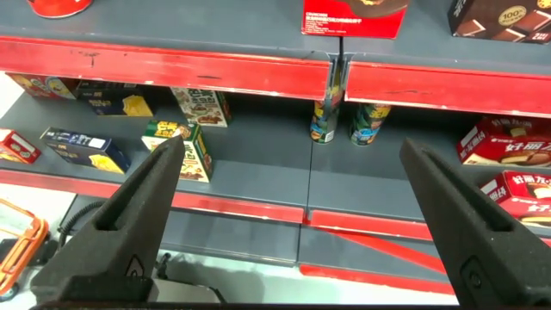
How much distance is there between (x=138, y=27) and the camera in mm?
300

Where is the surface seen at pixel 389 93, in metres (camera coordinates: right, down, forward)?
(0.119, -0.070, 0.298)

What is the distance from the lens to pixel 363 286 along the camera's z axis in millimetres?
928

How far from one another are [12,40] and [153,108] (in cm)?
43.3

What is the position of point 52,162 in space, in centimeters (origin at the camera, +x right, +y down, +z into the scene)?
(-55.7, 0.9, 66.9)

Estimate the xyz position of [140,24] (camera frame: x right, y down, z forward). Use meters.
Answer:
(-0.153, -0.149, 0.303)

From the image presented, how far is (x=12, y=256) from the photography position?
0.93 metres

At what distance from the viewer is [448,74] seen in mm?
276

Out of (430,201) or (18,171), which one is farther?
(18,171)

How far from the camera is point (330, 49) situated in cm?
28.1

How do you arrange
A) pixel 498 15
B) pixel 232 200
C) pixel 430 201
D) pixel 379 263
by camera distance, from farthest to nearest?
pixel 379 263 > pixel 232 200 > pixel 498 15 > pixel 430 201

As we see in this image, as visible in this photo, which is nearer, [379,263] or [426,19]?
[426,19]

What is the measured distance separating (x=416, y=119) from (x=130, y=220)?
750 millimetres

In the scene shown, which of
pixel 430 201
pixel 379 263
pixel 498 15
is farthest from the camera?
pixel 379 263

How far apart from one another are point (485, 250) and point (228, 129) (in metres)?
0.67

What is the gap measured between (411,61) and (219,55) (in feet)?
0.64

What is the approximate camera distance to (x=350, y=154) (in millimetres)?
662

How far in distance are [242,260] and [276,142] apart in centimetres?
48.0

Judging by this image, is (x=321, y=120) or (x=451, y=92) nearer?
(x=451, y=92)

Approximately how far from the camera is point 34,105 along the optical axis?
0.76m

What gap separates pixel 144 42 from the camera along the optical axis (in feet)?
0.95

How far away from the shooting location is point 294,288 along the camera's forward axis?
93.6cm

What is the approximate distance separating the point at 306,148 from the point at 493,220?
0.59 metres
